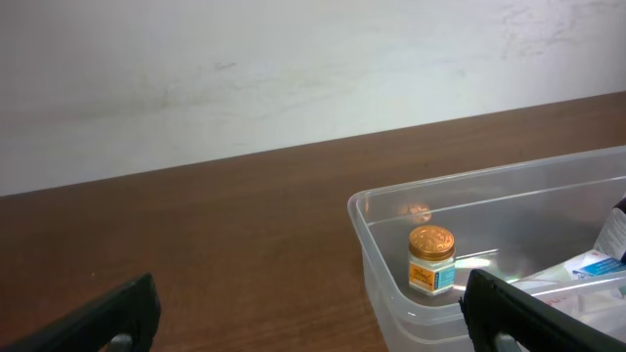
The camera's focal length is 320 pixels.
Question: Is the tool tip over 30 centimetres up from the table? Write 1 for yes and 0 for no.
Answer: 0

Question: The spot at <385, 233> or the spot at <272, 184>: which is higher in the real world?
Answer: It's the spot at <385, 233>.

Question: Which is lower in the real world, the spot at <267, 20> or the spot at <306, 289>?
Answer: It's the spot at <306, 289>.

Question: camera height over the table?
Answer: It's 25.4 centimetres up.

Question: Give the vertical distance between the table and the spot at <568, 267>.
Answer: Its height is 3.5 centimetres.

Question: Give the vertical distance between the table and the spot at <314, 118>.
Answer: It's 5.0 centimetres up.

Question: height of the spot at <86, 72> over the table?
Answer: It's 19.0 centimetres up.

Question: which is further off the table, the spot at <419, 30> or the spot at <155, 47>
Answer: The spot at <155, 47> is higher.

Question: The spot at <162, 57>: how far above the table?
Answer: It's 19.6 centimetres up.

